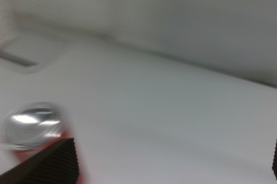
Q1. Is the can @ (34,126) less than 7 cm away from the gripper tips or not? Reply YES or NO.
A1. NO

